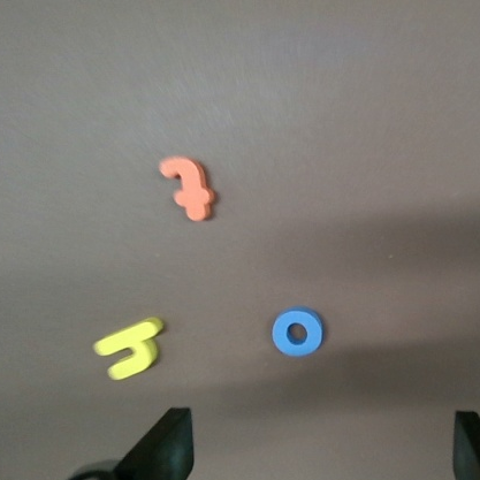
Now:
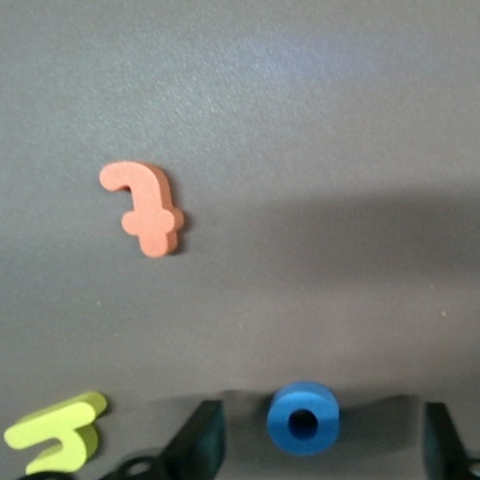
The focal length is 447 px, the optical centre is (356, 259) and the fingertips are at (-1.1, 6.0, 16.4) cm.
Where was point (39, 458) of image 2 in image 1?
[118, 362]
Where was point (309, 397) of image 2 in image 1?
[301, 315]
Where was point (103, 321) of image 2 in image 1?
[160, 267]
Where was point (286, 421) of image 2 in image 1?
[285, 332]
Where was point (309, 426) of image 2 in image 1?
[301, 334]
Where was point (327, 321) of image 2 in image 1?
[312, 263]
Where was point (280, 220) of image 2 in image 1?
[278, 195]
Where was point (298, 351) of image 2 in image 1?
[293, 284]
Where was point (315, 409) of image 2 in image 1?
[305, 323]
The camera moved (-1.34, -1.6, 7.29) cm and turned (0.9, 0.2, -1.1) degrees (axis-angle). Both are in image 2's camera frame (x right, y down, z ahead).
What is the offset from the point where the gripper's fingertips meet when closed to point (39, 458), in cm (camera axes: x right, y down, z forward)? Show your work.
Match in image 1: (118, 362)
Lens distortion: small
Without the rotation = (118, 362) rotated by (-0.9, -0.2, 1.1) degrees = (113, 365)
Shift in y = 365 - 458 = -93 px
Pixels from centre = 365 - 259 = 106 px
Depth = (focal length × move down - pixels from centre × move ahead) / shift = (447 × (-1.6) - 106 × 7.29) / (-93) = (-715.2 - 772.74) / (-93) = -1487.94 / (-93) = 16.0 cm
Right of the camera ≈ -11.5 cm
Down from the camera ≈ 7.2 cm
Offset = (right, down, depth) - fingertips = (-11.5, 7.2, 16.0) - (-1.1, 6.0, 16.4) = (-10.4, 1.2, -0.4) cm
Between the fingers? no
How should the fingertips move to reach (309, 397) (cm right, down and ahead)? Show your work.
Match in image 1: (301, 315)
Lens distortion: small
Without the rotation = (301, 315) rotated by (-0.9, -0.2, 1.1) degrees = (298, 321)
Shift in y = 321 - 397 = -76 px
Pixels from centre = 321 - 259 = 62 px
Depth = (focal length × move down - pixels from centre × move ahead) / shift = (447 × (-1.6) - 62 × 7.29) / (-76) = (-715.2 - 451.98) / (-76) = -1167.18 / (-76) = 15.4 cm
Right of the camera = (x - centre x) × depth / focal length = (309 - 356) × 15.4 / 447 = -1.6 cm
Down from the camera = (y - centre y) × depth / focal length = (397 - 259) × 15.4 / 447 = 4.8 cm
Offset = (right, down, depth) - fingertips = (-1.6, 4.8, 15.4) - (-1.1, 6.0, 16.4) = (-0.5, -1.2, -1.0) cm
Between the fingers? maybe
